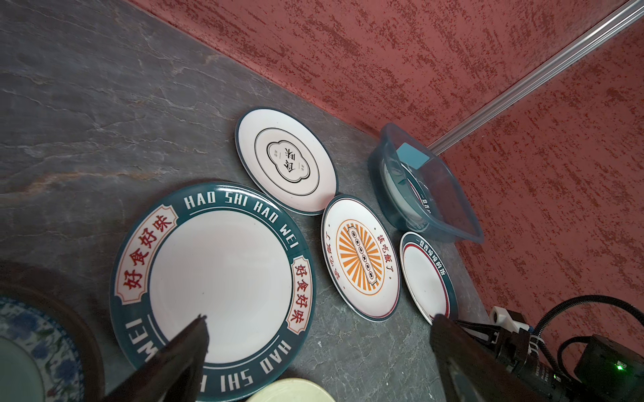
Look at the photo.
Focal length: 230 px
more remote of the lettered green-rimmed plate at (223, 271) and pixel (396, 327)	pixel (396, 327)
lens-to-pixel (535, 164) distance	24.6in
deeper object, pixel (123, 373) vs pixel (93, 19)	pixel (93, 19)
